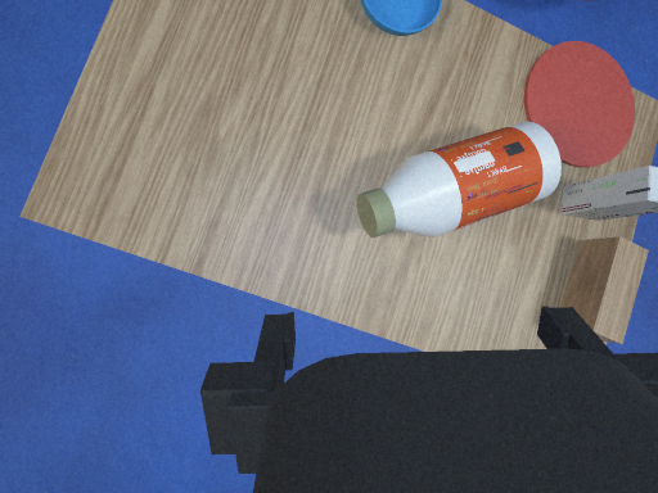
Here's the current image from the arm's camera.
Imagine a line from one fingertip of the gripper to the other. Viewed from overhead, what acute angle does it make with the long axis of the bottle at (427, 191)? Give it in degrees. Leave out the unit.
18

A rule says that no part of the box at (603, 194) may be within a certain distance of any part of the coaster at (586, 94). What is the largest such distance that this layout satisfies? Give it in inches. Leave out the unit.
0.7

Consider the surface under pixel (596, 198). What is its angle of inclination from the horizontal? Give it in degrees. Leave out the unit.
90

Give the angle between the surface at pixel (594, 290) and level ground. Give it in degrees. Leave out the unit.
90

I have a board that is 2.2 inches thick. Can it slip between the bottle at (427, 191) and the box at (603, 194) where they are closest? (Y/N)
N

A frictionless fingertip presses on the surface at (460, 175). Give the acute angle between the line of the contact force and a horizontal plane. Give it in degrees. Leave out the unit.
79

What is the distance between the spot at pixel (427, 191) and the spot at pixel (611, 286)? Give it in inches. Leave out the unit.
6.3

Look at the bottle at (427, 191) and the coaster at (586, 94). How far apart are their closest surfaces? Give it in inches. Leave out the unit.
1.3

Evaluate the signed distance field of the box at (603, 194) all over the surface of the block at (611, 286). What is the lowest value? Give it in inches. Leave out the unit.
0.7

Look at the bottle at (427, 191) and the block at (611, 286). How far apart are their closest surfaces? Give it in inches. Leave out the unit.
2.4

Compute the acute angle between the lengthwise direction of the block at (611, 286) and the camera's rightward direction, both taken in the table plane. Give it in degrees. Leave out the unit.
69

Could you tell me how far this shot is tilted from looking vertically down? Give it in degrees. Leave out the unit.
14

